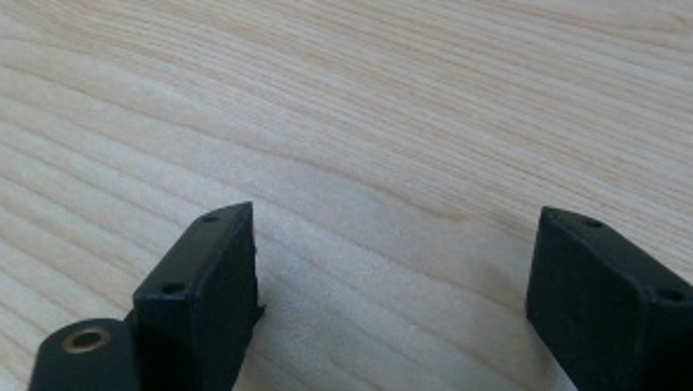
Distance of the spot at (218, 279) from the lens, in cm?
7.3 cm.
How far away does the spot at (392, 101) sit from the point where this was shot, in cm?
13.8 cm.
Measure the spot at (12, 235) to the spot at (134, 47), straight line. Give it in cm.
6.4 cm.
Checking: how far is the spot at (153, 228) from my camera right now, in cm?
11.7 cm.
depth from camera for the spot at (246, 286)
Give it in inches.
3.5 in.
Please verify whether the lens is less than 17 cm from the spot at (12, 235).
Yes.
